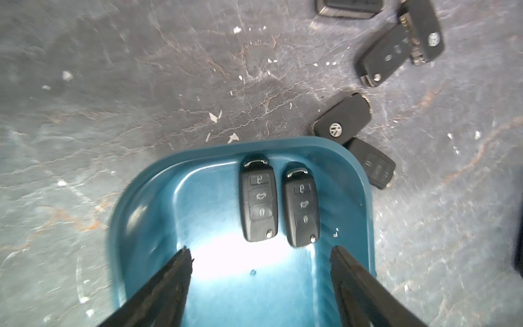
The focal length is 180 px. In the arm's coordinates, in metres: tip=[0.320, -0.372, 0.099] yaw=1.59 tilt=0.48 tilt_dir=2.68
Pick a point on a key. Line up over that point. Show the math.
Key: at (259, 198)
Where the gripper would land: (244, 216)
Offset right in the picture: about 0.013 m
Offset up in the picture: about 0.014 m
Picture right, in the arm's axes = (cos(yaw), sin(yaw)) = (cos(1.59), sin(1.59)) = (-0.019, 1.000)
Picture up, in the arm's axes = (-sin(yaw), cos(yaw)) = (-1.000, -0.019)
Move = offset right * picture right + offset up * picture up = 0.013 * (-0.019, 1.000) + 0.014 * (-1.000, -0.019) = (-0.014, 0.013) m
Goal = tip + move = (0.320, -0.372) + (-0.014, 0.013) = (0.306, -0.359) m
Distance to move = sqrt((-0.014)^2 + 0.013^2) = 0.019 m
Lined up to begin with (within 0.02 m)? 0.019 < 0.02, so yes
